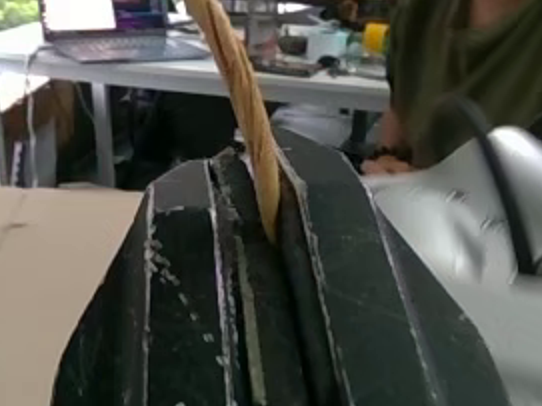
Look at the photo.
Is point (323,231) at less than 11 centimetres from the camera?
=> yes
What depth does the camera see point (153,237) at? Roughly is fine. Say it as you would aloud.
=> seven centimetres
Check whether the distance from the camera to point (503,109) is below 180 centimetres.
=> yes
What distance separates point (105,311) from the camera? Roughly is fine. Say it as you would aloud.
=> seven centimetres
